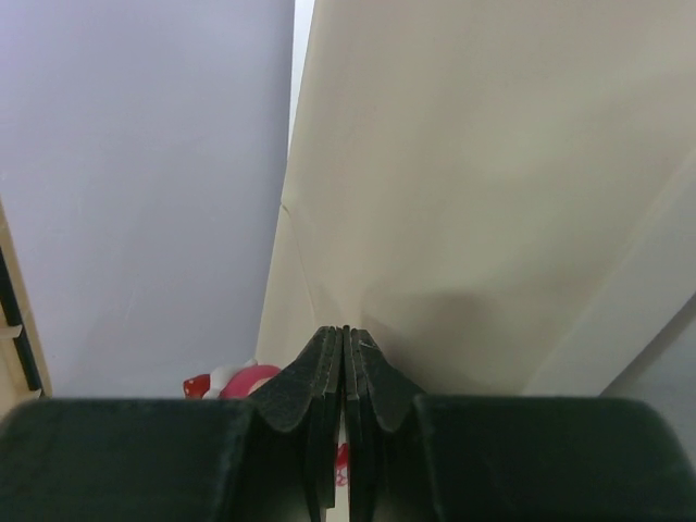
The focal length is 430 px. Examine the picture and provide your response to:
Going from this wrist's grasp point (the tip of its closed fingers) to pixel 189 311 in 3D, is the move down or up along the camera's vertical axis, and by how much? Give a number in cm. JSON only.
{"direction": "down", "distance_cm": 3.6}

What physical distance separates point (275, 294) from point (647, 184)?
0.951ft

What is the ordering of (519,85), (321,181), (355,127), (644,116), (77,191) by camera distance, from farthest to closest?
(77,191) → (321,181) → (355,127) → (519,85) → (644,116)

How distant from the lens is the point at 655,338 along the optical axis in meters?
0.089

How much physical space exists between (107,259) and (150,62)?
19.5cm

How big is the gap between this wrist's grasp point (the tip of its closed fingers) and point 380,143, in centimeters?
6.9

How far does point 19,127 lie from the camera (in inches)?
14.89

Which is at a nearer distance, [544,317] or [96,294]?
[544,317]

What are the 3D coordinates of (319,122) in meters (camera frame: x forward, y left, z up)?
(0.239, 0.015, 0.077)

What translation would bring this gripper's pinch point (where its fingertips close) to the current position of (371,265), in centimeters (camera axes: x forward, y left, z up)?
(2.3, -1.3, 1.6)

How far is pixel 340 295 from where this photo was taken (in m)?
0.204

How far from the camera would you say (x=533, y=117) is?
9.7 cm

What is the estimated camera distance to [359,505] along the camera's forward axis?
64 millimetres

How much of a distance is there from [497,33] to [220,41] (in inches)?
15.71

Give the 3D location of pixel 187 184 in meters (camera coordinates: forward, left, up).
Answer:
(0.433, 0.160, 0.076)

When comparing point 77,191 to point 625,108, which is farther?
point 77,191

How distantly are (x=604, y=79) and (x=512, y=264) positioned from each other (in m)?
0.043

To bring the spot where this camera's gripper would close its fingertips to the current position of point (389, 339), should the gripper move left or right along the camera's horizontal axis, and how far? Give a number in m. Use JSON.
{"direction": "right", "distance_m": 0.019}

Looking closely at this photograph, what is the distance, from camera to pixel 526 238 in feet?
0.326

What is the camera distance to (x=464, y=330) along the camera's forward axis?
0.387 feet

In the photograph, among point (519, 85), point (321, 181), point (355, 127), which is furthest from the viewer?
point (321, 181)

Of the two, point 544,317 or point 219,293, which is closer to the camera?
point 544,317

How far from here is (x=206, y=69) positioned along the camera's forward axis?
0.428m

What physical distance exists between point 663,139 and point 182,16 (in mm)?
460

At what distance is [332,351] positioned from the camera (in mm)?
108

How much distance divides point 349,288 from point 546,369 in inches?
4.27

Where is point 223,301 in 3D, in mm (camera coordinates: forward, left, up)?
(463, 132, -46)
